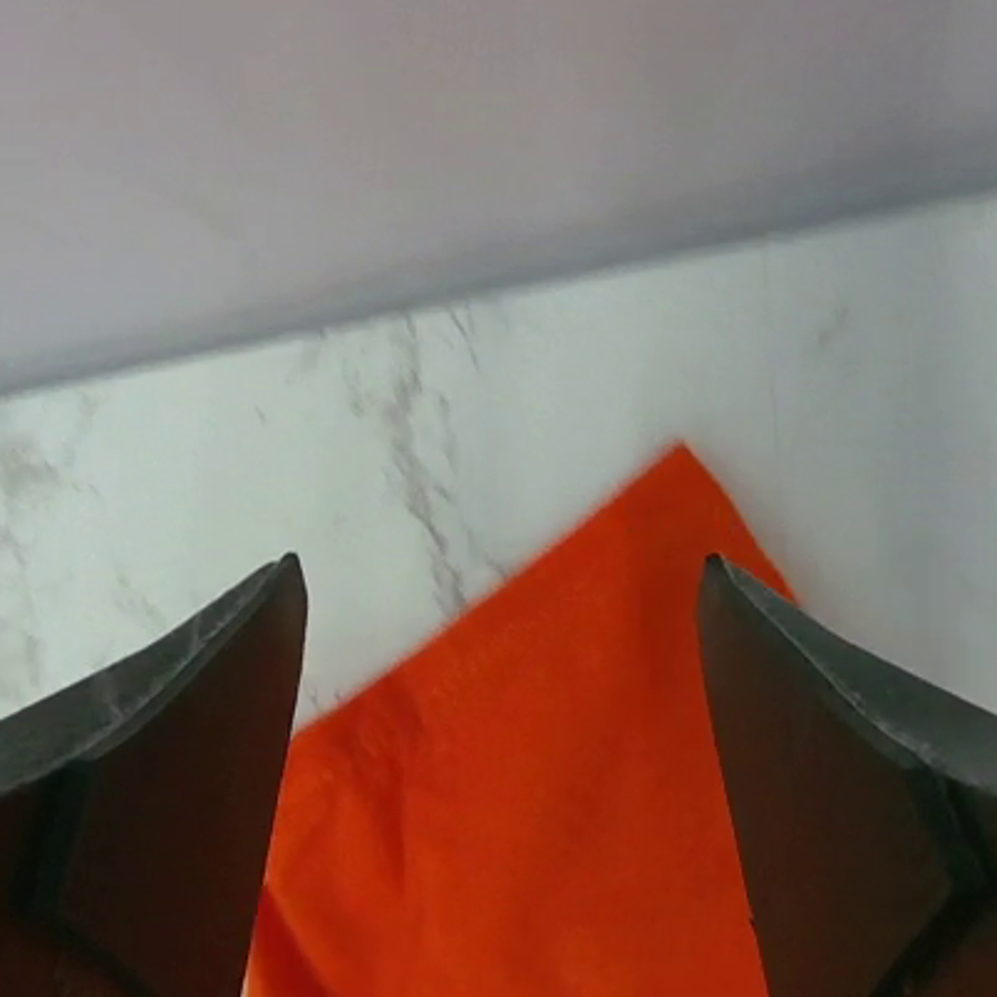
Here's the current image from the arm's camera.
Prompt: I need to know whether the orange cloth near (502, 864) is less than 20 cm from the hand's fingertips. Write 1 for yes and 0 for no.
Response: 1

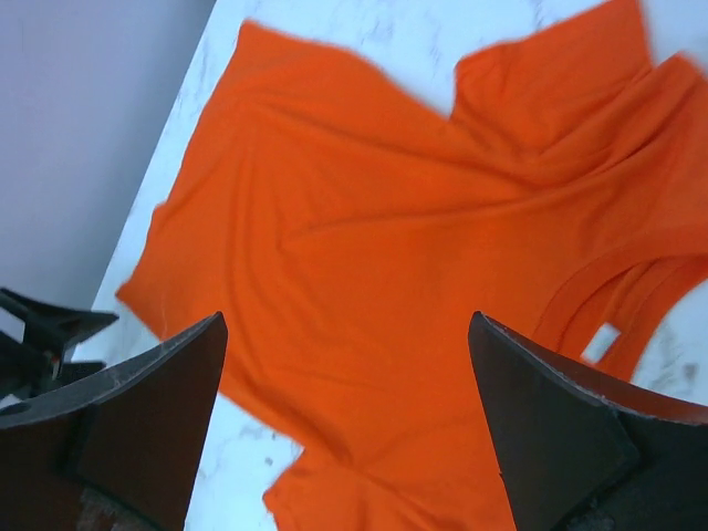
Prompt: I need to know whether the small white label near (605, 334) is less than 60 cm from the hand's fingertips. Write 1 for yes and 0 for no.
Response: 1

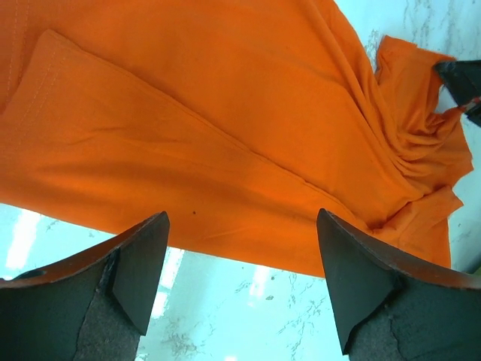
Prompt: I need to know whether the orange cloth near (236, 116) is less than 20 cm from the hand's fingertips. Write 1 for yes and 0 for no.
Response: 1

